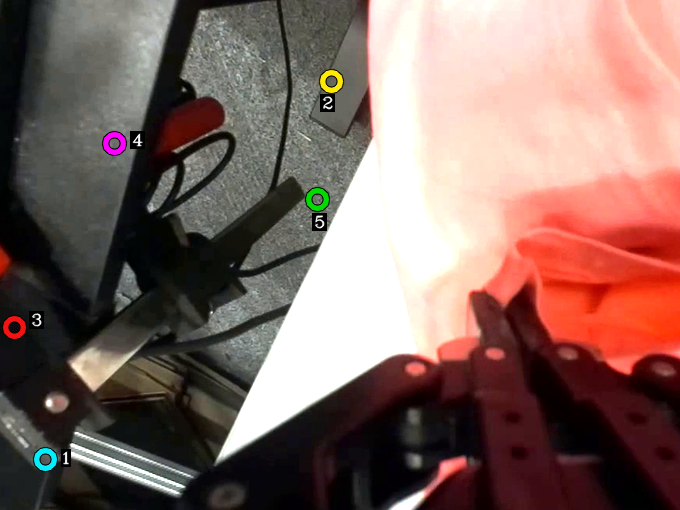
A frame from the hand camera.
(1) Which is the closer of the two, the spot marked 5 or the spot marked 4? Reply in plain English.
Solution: The spot marked 4 is nearer.
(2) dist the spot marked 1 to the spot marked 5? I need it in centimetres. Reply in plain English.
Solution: Roughly 99.9 cm.
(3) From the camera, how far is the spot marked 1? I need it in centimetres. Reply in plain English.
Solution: Depth: 21.7 cm.
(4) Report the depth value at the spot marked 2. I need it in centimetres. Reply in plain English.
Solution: Somewhere near 103.5 cm.
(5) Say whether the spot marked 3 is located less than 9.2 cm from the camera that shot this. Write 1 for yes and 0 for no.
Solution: 0
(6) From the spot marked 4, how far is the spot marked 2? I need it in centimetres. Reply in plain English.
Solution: It comes to 88.3 cm.
